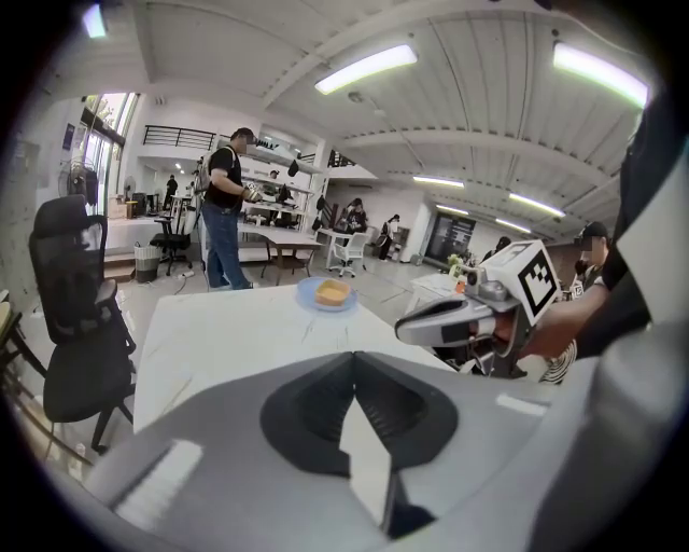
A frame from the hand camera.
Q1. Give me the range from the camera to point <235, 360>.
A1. 28.7 cm

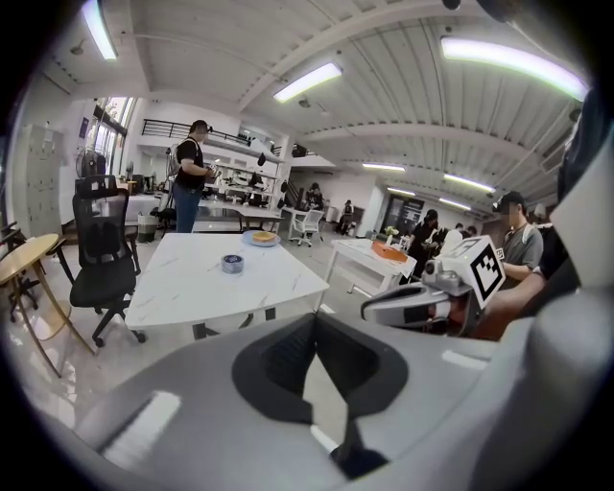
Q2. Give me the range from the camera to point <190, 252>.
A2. 56.9 cm

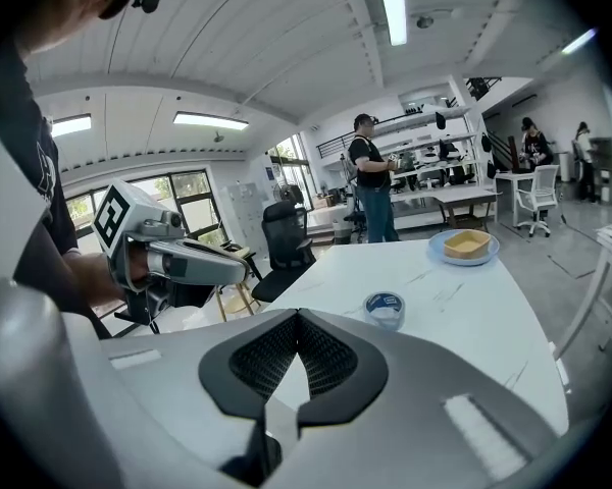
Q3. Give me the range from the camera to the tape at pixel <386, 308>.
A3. 33.8 cm

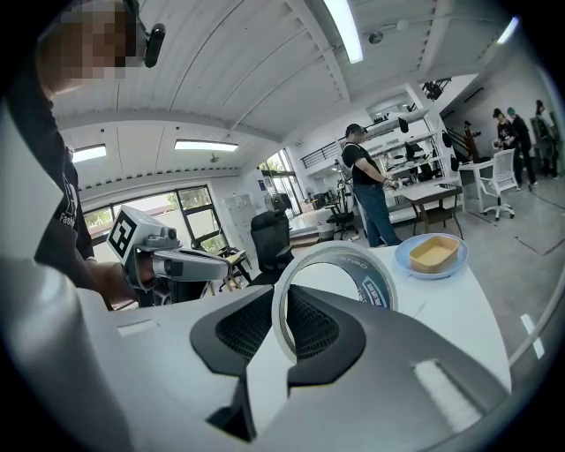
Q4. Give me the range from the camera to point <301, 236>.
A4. 359.2 cm

